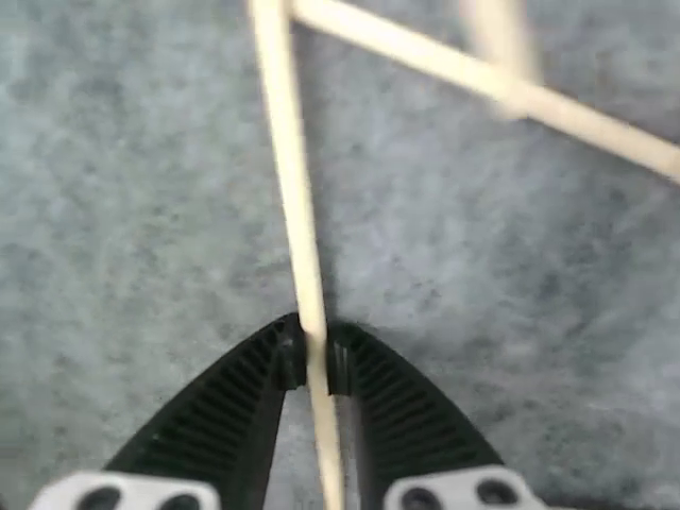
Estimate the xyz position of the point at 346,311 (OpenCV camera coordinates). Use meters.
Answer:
(0.004, 0.018, 0.140)

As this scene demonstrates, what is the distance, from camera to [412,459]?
8.6 centimetres

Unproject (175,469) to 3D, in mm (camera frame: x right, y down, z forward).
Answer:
(-26, 36, 81)

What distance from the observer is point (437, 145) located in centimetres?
11.6

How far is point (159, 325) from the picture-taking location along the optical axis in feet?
0.462

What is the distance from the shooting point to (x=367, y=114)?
11.3cm

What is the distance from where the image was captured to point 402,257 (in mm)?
131

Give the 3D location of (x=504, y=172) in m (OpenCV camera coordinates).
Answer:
(0.042, -0.019, 0.118)

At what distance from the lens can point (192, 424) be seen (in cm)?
9.1

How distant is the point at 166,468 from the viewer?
8.1cm

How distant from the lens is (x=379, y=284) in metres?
0.135

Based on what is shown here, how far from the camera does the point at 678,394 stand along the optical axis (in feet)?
0.486
